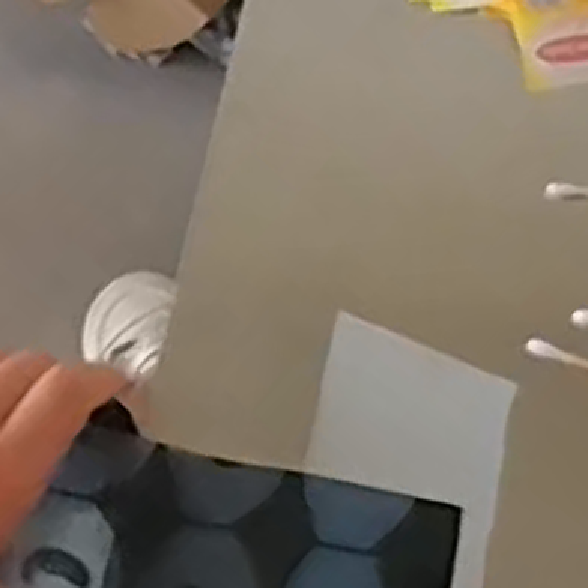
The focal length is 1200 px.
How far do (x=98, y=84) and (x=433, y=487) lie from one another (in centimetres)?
62.2

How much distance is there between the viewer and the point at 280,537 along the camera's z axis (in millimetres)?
402

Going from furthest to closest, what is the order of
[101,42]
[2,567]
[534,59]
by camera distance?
[101,42] → [534,59] → [2,567]

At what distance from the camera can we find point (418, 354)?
16.15 inches

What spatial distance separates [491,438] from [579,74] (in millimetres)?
139

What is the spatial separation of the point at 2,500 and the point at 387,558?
12.6 cm

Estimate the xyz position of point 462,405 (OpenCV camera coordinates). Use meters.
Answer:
(0.057, 0.038, 0.403)

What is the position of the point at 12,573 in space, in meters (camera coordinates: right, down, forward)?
(-0.090, 0.089, 0.382)

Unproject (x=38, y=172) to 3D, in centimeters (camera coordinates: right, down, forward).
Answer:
(-20.0, -9.5, 95.6)

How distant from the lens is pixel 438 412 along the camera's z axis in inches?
15.94

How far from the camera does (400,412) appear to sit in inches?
16.03

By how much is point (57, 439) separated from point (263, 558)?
0.262 ft

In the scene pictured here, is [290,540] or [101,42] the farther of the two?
[101,42]

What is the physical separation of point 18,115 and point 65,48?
69mm

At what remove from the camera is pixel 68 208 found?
96.5 cm

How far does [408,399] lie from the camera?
16.05 inches

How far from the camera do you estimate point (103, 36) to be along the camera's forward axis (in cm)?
92.4

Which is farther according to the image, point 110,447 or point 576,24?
point 576,24

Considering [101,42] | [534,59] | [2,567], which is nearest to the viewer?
[2,567]

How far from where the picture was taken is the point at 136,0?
91.2 centimetres

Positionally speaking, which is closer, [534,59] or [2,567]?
[2,567]

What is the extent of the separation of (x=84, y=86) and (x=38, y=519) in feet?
1.99

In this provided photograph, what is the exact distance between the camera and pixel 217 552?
1.317 ft
